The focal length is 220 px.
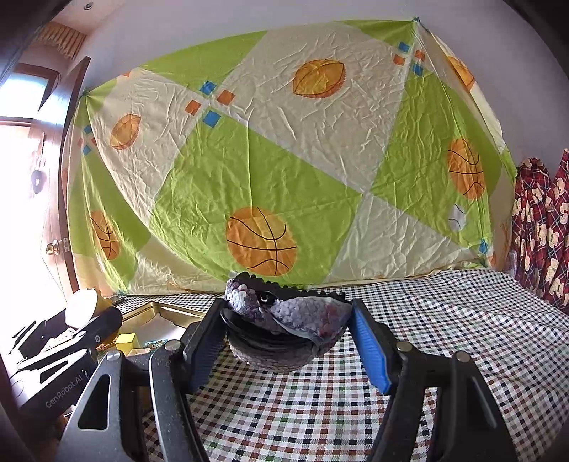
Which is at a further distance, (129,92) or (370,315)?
(129,92)

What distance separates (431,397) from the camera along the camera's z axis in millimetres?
144

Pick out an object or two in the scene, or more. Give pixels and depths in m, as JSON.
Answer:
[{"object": "dark bowl", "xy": [273, 352], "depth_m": 0.097}]

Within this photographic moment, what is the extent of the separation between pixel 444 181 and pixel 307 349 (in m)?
0.52

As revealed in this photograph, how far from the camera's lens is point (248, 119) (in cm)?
42.9

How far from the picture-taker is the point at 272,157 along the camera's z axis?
0.44 m

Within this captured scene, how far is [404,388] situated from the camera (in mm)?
50

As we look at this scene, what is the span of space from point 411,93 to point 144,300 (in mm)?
913

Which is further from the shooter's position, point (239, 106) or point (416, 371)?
point (239, 106)

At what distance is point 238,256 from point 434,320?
0.41 meters

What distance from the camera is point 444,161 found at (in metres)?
0.40

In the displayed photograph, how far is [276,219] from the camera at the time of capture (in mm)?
460

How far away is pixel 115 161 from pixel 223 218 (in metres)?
0.41

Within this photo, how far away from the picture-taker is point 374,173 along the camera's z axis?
0.43 metres

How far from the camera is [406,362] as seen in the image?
6.1 cm

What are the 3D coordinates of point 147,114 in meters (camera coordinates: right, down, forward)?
(-0.393, -0.365, 0.438)

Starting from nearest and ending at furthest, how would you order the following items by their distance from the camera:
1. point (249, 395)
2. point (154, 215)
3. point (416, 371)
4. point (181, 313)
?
point (416, 371)
point (249, 395)
point (181, 313)
point (154, 215)

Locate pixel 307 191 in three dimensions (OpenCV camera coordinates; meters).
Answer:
(0.042, -0.111, 0.445)
